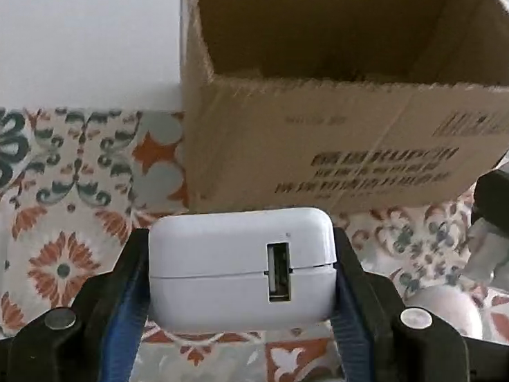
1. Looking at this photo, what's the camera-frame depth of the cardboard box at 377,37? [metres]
~0.358 m
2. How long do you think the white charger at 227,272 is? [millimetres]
~41 mm
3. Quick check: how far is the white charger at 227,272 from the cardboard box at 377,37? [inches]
~12.7 in
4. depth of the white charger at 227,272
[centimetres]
~8.6 cm
